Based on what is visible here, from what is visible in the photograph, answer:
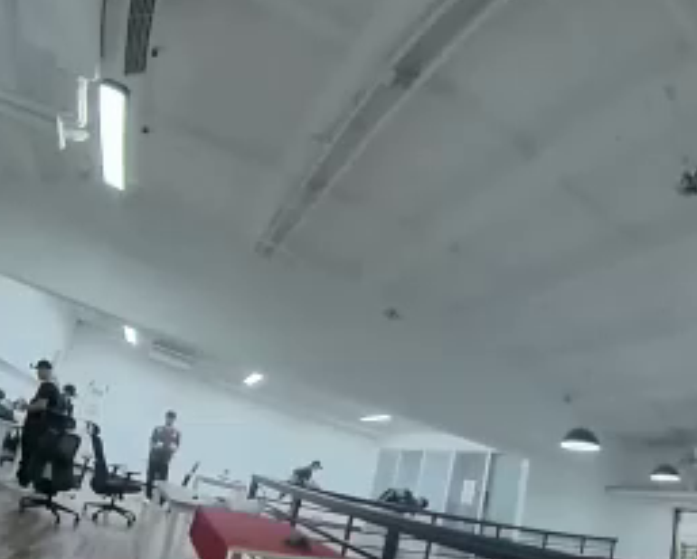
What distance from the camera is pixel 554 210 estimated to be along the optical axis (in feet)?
10.02

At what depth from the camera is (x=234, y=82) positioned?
2776 mm

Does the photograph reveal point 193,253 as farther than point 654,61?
Yes

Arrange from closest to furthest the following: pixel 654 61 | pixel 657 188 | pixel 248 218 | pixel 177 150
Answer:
pixel 654 61 → pixel 657 188 → pixel 177 150 → pixel 248 218

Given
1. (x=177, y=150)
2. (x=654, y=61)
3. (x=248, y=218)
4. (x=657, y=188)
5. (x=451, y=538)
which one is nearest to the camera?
(x=451, y=538)

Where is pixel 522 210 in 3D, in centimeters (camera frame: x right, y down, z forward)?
(137.4, -60.5, 318.0)

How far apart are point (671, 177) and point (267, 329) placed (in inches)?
151.57

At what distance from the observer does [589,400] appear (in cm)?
522.6

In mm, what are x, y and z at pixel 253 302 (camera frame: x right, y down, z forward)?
(-985, 223, 4329)

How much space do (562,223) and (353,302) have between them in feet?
7.98

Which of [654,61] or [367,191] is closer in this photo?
[654,61]

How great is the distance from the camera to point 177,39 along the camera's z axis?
253.1cm

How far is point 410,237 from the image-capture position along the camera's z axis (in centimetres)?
395.1

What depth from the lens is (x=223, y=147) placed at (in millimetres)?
3329

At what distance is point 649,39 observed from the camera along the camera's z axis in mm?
1780

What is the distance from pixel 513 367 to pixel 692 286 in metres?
2.68

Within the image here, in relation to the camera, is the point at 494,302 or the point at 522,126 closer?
the point at 522,126

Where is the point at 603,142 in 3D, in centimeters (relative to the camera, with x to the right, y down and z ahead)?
(162.6, -99.1, 242.0)

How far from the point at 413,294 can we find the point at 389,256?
27.87 inches

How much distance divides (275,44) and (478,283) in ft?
9.51

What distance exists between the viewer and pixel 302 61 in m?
2.53

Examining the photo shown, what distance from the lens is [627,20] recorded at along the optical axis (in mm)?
1765

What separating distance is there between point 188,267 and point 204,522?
2860 mm
